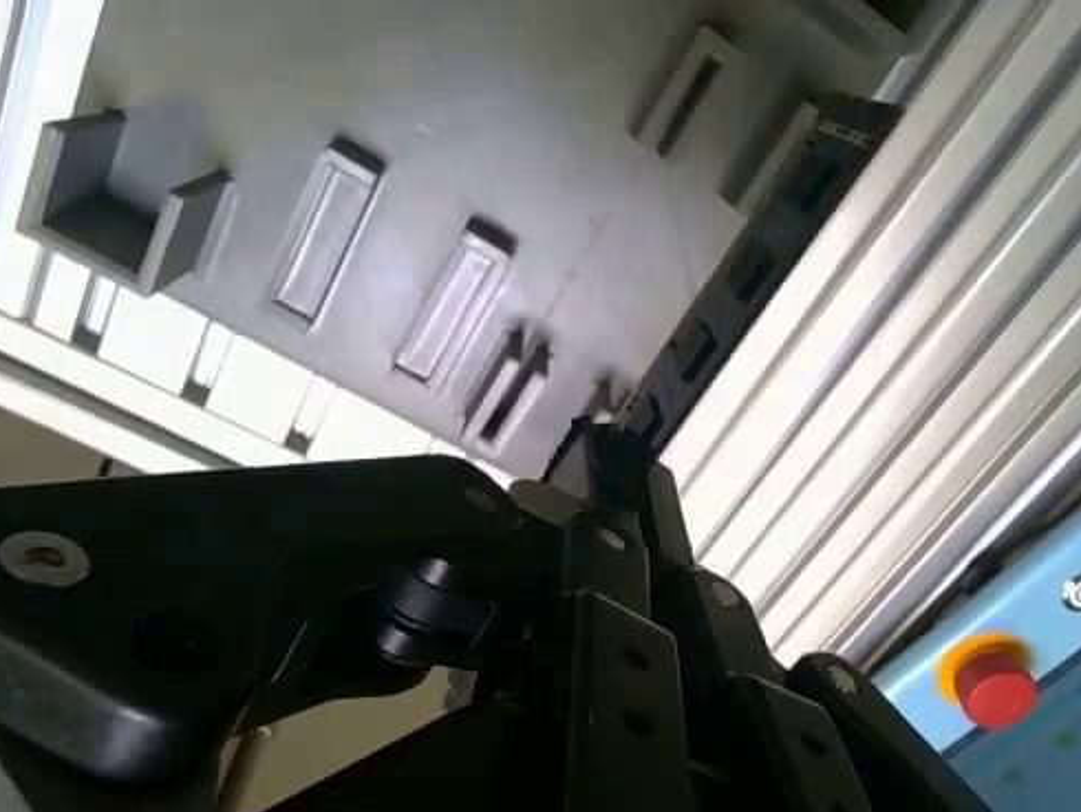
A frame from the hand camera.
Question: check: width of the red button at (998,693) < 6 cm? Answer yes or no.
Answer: yes

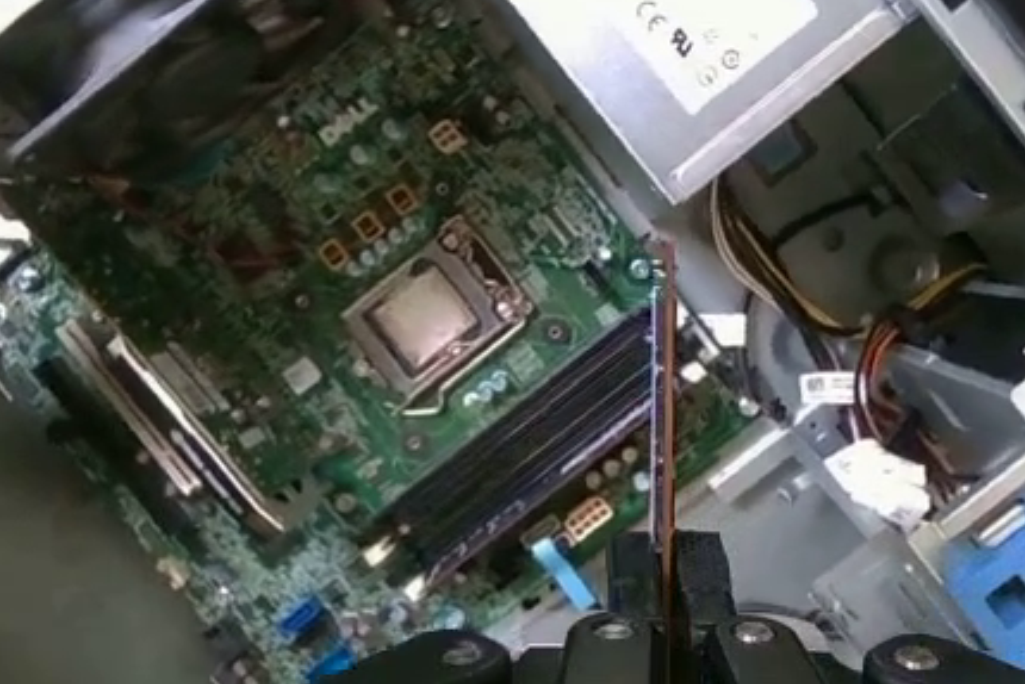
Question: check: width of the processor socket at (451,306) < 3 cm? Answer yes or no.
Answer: no

